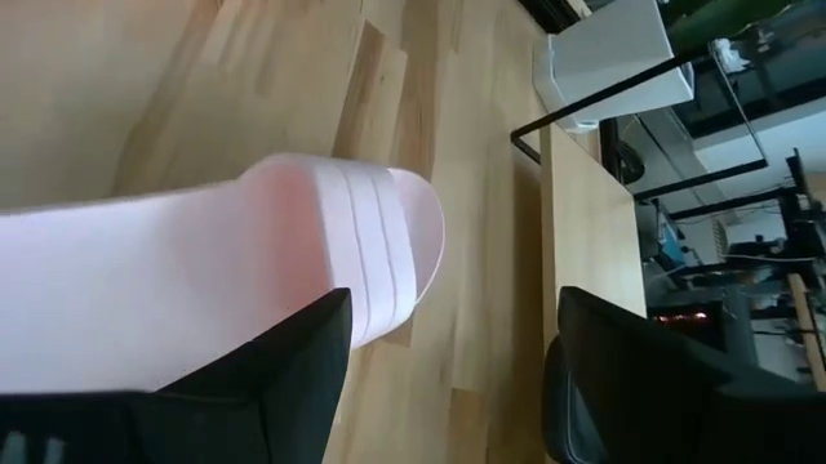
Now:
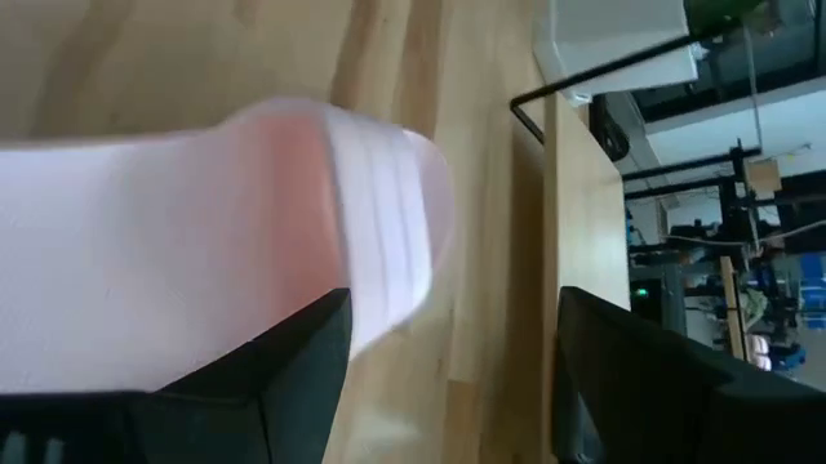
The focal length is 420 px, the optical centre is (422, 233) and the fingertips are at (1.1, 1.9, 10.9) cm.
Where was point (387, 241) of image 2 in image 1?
[369, 261]
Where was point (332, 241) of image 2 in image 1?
[323, 265]
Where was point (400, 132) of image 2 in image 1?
[384, 173]
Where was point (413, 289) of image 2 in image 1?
[397, 298]
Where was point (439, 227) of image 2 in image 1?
[427, 250]
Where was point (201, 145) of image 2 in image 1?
[223, 194]
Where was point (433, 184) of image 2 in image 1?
[419, 214]
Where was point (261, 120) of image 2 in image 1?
[265, 172]
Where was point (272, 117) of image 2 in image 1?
[273, 170]
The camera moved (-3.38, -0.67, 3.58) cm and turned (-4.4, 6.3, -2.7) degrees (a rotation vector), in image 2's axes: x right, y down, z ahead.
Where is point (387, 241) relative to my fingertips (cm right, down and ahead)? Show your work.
Match in image 1: (369, 261)
Lens distortion: small
Without the rotation = (369, 261) rotated by (4.4, -6.3, 2.7) degrees = (321, 225)
Disparity in x = 321 − 387 = -66 px
Pixels from centre = 321 − 422 = -101 px
Depth = (focal length × move right − pixels from centre × move ahead) / disparity = (420 × (-3.38) − (-101) × 3.58) / (-66) = (-1419.6 − (-361.58)) / (-66) = -1058.02 / (-66) = 16.0 cm
Right of the camera = (x − centre x) × depth / focal length = (387 − 422) × 16.0 / 420 = -1.3 cm
Down from the camera = (y − centre y) × depth / focal length = (241 − 233) × 16.0 / 420 = 0.3 cm
Offset = (right, down, depth) − fingertips = (-1.3, 0.3, 16.0) − (1.1, 1.9, 10.9) = (-2.4, -1.6, 5.1) cm
Between the fingers? no
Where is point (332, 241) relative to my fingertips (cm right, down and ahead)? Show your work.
Match in image 1: (323, 265)
Lens distortion: small
Without the rotation = (323, 265) rotated by (4.4, -6.3, 2.7) degrees = (272, 227)
Disparity in x = 272 − 332 = -60 px
Pixels from centre = 272 − 422 = -150 px
Depth = (focal length × move right − pixels from centre × move ahead) / disparity = (420 × (-3.38) − (-150) × 3.58) / (-60) = (-1419.6 − (-537)) / (-60) = -882.6 / (-60) = 14.7 cm
Right of the camera = (x − centre x) × depth / focal length = (332 − 422) × 14.7 / 420 = -3.1 cm
Down from the camera = (y − centre y) × depth / focal length = (241 − 233) × 14.7 / 420 = 0.3 cm
Offset = (right, down, depth) − fingertips = (-3.1, 0.3, 14.7) − (1.1, 1.9, 10.9) = (-4.2, -1.6, 3.8) cm
Between the fingers? no
